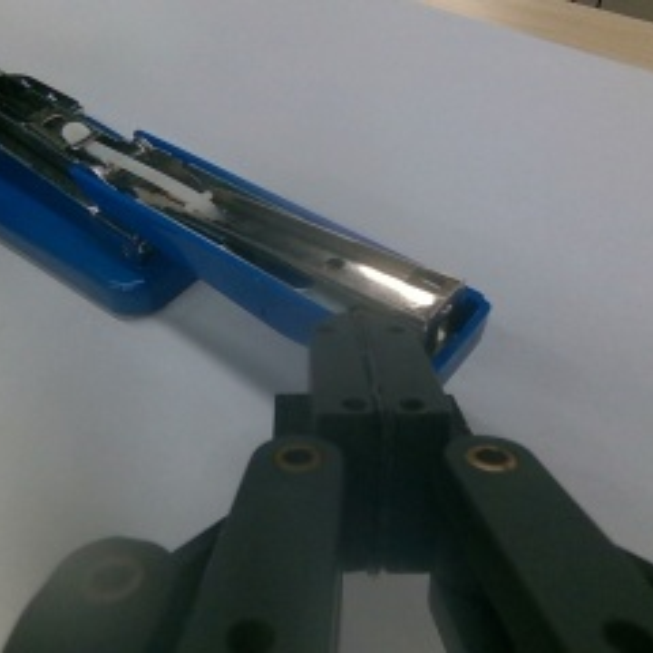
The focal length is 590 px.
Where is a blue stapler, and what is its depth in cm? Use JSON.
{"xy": [137, 221], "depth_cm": 15.2}
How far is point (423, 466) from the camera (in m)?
0.07
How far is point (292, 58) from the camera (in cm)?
26.3
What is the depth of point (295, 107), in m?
0.24
